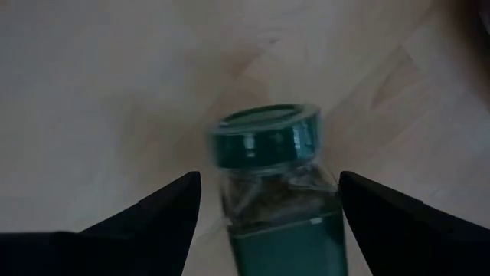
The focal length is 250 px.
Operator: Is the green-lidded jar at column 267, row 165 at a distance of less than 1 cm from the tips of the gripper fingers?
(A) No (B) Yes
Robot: A
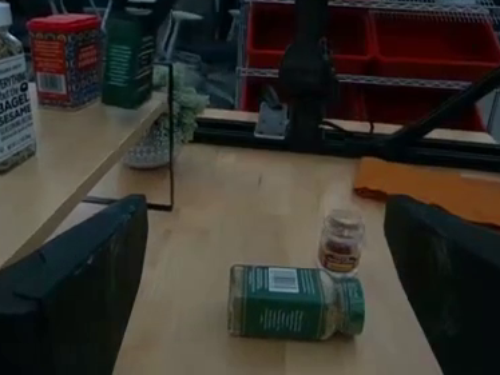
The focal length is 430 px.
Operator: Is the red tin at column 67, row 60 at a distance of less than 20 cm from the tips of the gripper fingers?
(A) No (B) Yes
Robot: A
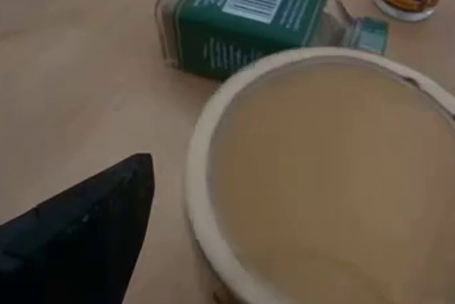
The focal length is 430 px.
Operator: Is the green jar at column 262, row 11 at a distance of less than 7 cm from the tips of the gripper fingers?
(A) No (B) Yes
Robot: A
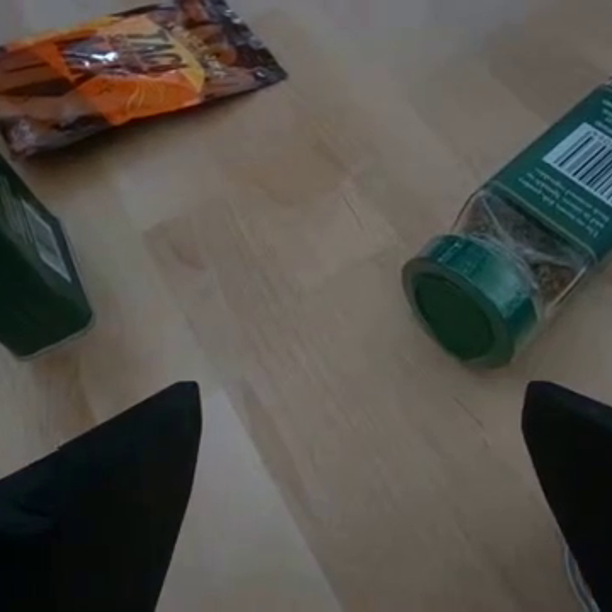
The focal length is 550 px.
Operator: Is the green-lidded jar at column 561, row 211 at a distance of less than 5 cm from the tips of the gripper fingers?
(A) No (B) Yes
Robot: A
